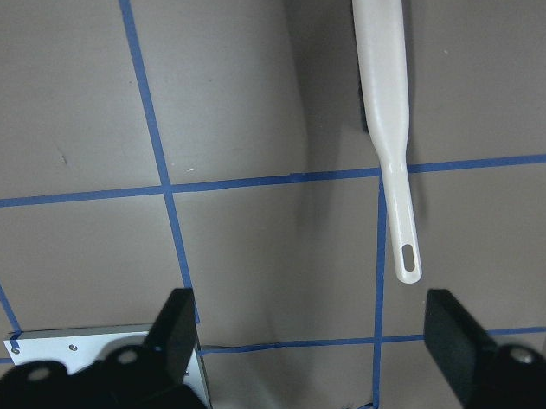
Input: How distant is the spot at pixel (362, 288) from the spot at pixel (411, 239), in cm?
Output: 15.2 cm
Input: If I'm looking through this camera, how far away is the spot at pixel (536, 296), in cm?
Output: 51.5 cm
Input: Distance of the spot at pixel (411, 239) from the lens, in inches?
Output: 15.0 in
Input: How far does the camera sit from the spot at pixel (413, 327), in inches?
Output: 21.2 in
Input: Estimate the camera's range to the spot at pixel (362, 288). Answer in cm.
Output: 51.2 cm
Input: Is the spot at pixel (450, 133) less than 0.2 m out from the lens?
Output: no
